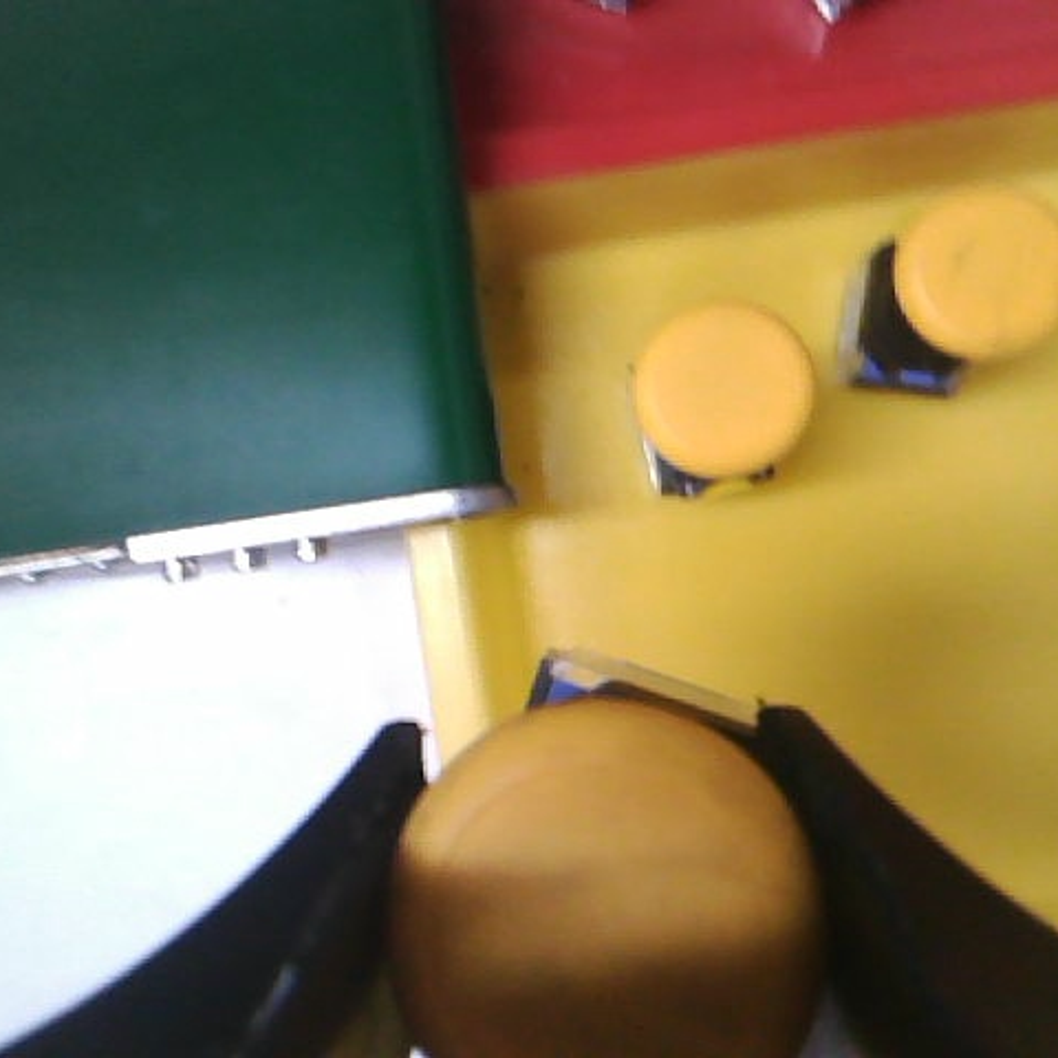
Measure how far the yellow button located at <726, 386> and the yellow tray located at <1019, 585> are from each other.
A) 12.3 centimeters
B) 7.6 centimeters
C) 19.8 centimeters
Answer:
A)
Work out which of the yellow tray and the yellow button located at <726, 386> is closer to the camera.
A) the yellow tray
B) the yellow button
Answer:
B)
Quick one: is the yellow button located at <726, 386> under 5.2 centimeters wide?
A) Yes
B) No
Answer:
A)
